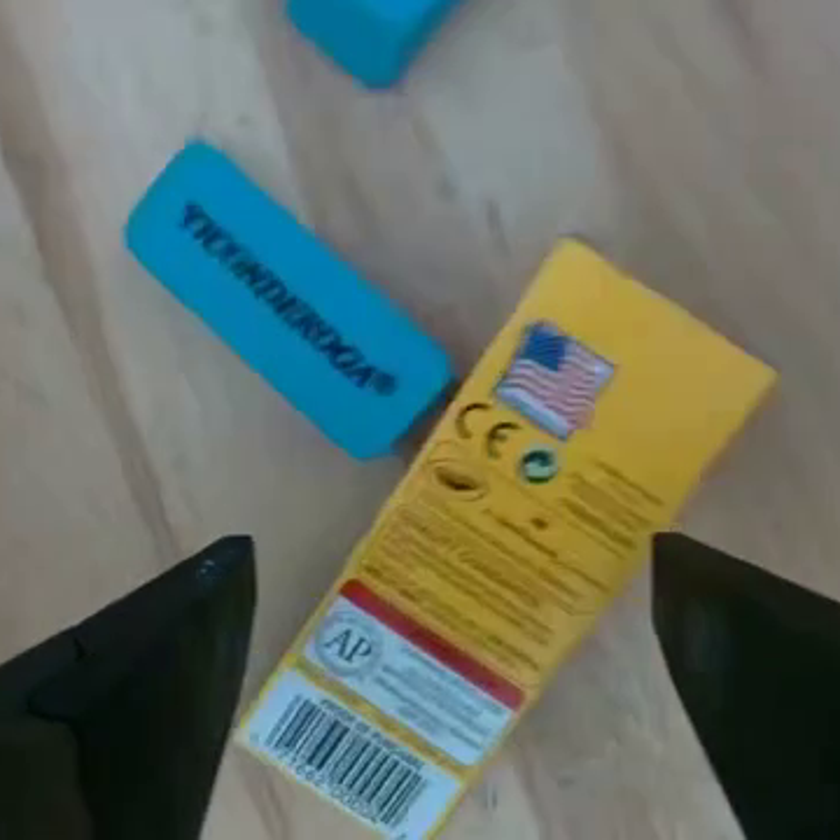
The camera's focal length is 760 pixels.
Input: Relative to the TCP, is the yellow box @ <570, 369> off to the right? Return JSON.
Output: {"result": true}
